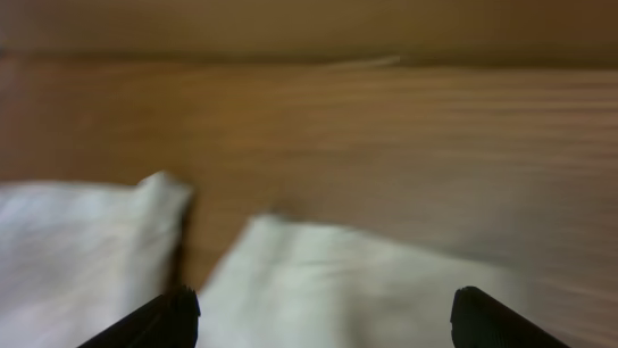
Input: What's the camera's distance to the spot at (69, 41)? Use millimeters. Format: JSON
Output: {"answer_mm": 394}
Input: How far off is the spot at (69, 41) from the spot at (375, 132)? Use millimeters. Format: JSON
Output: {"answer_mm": 345}
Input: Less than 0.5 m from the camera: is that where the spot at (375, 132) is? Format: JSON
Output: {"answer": true}
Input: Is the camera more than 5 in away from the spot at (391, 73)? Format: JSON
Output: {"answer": true}
